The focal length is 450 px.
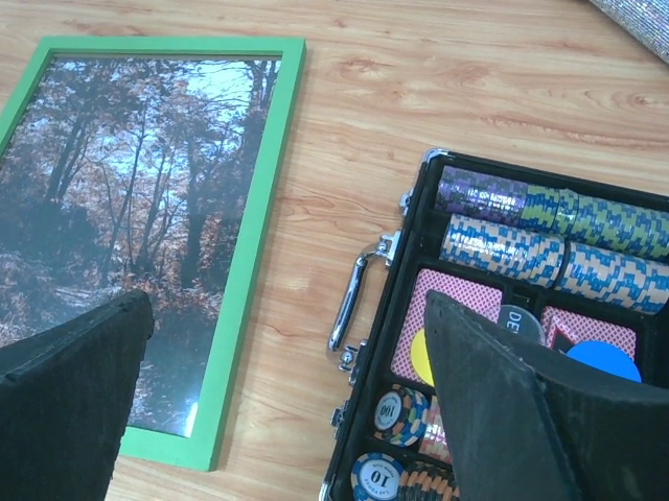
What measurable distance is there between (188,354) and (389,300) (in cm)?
17.1

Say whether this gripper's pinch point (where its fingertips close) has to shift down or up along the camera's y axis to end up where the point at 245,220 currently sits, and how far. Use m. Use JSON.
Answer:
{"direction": "up", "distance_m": 0.044}

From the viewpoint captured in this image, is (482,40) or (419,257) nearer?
(419,257)

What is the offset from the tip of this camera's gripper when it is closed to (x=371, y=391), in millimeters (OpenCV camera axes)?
(43, 83, 173)

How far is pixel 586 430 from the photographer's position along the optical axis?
0.218ft

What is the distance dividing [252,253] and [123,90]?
10.67 inches

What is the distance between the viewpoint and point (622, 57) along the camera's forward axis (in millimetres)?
470

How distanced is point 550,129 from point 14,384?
0.471 metres

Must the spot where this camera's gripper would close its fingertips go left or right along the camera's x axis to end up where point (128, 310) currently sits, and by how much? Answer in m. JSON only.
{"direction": "left", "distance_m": 0.042}

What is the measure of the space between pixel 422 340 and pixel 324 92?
28.6 centimetres

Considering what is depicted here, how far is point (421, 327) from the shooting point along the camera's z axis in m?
0.347

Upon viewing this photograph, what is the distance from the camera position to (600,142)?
17.04 inches

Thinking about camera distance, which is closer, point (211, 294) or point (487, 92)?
point (211, 294)

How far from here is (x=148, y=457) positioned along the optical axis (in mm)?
325

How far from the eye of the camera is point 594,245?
0.359 meters

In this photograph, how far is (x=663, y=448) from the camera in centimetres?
5.5

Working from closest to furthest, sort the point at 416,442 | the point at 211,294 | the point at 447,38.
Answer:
the point at 416,442, the point at 211,294, the point at 447,38

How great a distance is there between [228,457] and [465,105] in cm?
39.1

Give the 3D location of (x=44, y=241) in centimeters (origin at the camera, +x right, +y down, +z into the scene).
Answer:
(-28.5, -0.9, 41.7)

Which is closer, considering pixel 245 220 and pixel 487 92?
pixel 245 220

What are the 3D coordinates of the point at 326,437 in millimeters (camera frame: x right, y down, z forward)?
(-7, 143, 342)

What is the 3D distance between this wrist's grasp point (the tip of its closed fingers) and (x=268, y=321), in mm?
241

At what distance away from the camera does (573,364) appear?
9.0 cm

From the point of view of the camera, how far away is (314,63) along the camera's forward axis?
1.636ft

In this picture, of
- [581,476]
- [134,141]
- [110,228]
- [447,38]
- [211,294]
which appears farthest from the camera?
[447,38]

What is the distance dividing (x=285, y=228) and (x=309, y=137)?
0.105 metres

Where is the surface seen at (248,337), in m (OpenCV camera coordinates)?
(-0.074, 0.074, 0.377)
